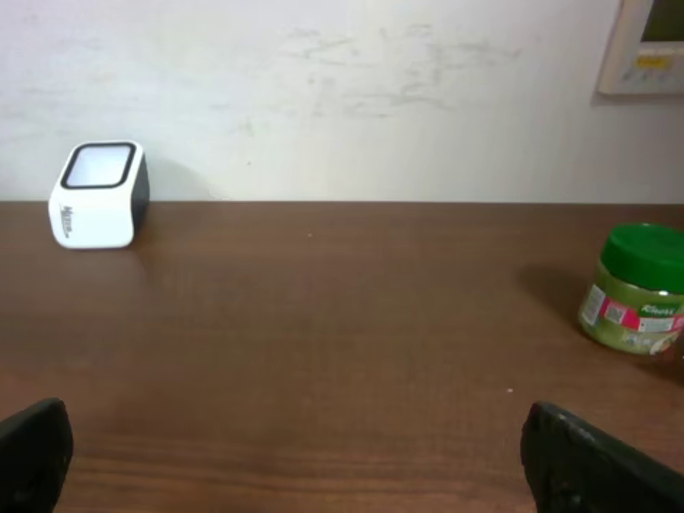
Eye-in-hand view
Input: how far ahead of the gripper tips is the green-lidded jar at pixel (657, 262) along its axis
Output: 0.216 meters
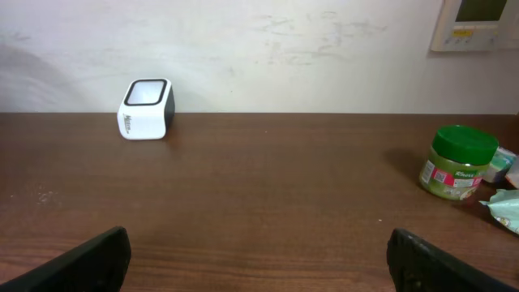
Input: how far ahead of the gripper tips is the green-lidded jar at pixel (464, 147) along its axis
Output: 0.217 meters
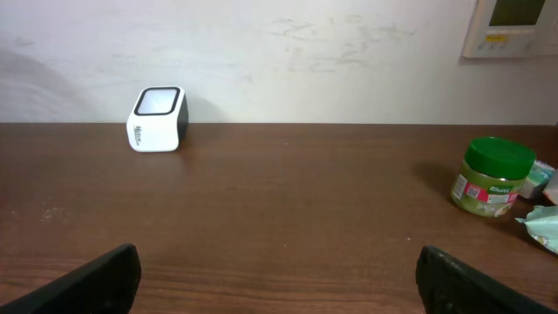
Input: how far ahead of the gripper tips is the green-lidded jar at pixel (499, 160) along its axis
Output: 0.215 meters
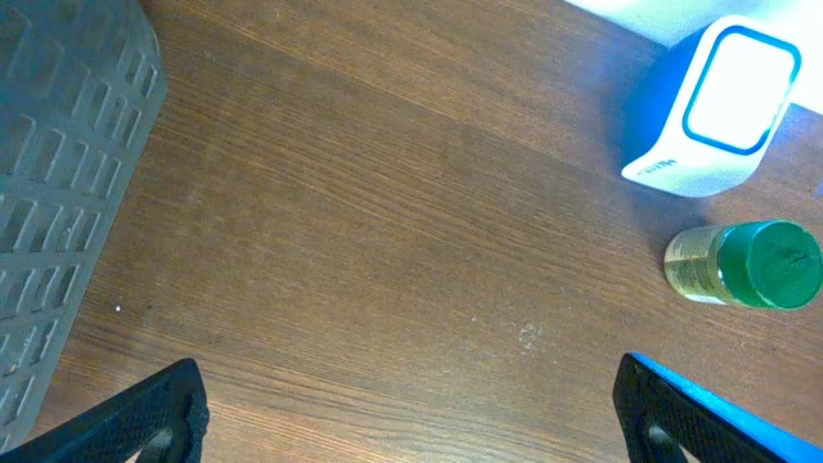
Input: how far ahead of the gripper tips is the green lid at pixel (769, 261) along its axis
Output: 0.189 meters
